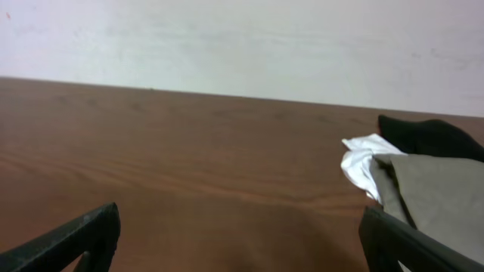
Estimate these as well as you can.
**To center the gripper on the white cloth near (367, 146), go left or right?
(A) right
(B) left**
(A) right

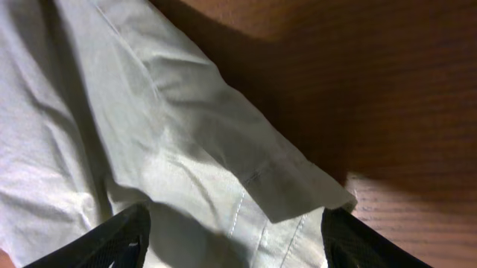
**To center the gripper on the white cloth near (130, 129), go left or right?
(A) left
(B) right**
(A) left

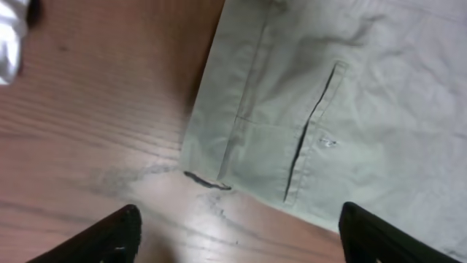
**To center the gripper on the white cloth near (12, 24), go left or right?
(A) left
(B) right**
(A) left

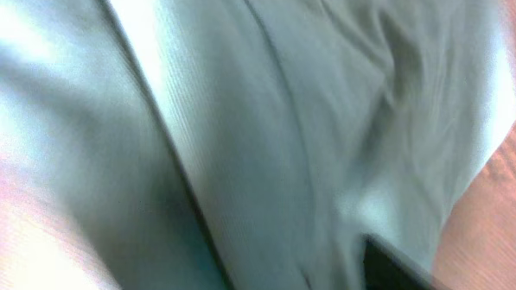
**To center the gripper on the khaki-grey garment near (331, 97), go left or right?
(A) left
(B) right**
(B) right

